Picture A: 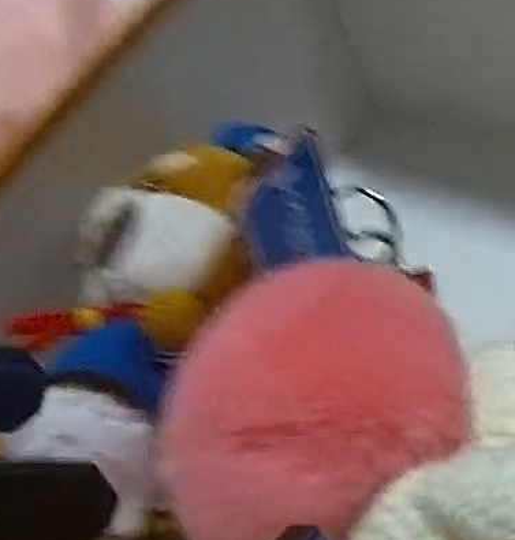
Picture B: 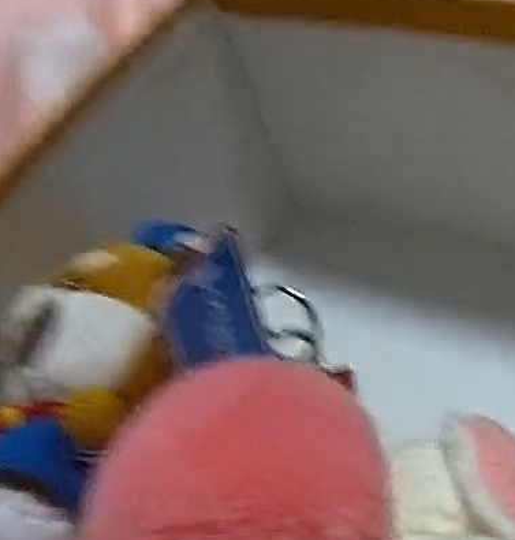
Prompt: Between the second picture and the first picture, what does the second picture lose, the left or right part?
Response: left

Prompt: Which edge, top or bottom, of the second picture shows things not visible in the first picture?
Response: top

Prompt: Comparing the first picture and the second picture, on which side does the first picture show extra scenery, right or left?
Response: left

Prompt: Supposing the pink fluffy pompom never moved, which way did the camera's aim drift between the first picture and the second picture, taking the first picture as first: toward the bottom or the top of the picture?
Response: the top

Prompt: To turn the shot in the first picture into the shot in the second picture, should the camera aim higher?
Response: yes

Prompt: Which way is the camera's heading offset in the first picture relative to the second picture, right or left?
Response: left

